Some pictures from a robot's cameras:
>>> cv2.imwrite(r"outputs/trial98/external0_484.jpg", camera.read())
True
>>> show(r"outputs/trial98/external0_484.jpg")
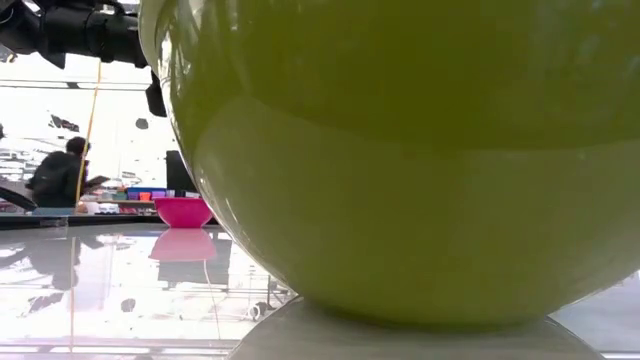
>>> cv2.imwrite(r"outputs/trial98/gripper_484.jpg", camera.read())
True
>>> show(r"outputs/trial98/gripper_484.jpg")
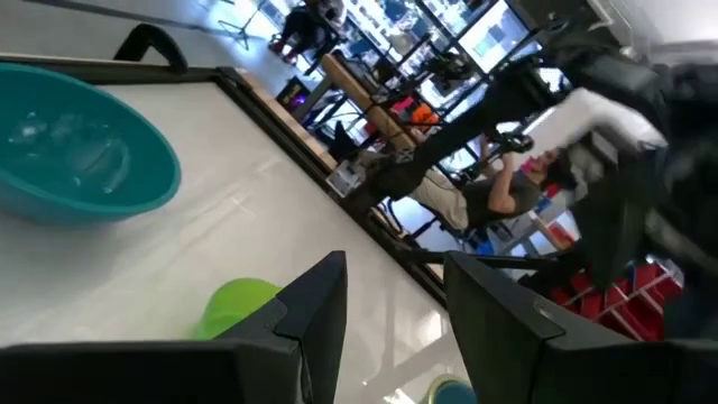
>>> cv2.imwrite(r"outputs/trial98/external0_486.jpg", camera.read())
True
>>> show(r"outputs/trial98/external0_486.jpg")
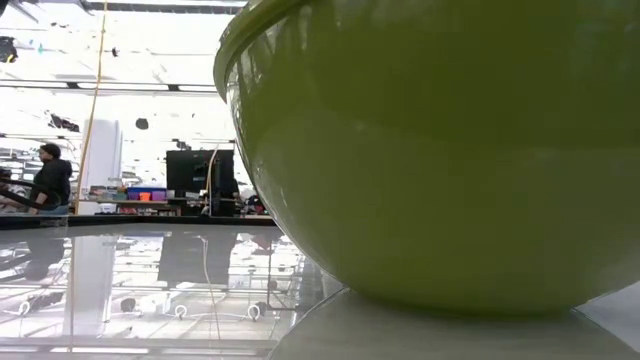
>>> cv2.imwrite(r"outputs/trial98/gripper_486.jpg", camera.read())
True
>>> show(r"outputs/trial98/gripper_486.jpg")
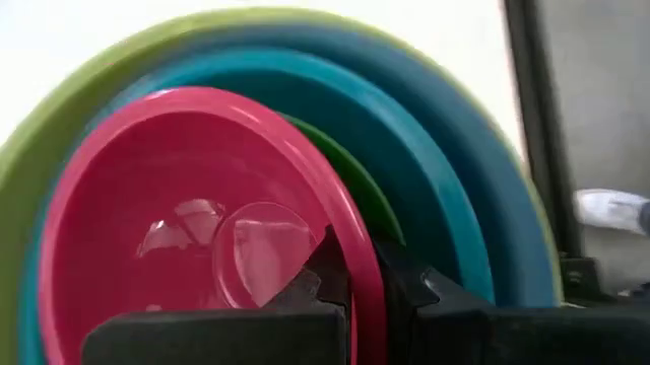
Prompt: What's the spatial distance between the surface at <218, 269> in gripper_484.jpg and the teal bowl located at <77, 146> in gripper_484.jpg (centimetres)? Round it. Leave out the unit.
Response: 18

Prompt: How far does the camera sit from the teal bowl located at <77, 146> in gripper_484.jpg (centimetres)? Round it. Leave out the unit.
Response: 34

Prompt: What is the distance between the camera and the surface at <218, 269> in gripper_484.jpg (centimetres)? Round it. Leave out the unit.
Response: 41

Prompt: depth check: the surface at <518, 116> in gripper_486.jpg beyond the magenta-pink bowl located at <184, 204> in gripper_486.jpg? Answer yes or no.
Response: yes

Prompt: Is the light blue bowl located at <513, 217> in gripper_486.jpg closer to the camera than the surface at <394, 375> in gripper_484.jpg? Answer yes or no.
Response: yes

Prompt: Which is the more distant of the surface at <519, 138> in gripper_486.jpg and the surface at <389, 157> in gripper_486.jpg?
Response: surface at <519, 138> in gripper_486.jpg

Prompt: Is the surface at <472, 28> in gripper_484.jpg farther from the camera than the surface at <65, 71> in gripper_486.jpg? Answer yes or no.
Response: yes

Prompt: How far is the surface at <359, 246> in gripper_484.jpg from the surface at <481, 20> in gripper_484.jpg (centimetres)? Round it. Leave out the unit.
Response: 439

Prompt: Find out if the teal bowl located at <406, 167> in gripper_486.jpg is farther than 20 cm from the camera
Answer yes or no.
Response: no

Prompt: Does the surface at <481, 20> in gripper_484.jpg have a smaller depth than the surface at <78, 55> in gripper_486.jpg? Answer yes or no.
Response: no

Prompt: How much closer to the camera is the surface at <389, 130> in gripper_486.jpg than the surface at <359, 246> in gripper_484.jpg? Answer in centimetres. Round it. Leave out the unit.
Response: 61

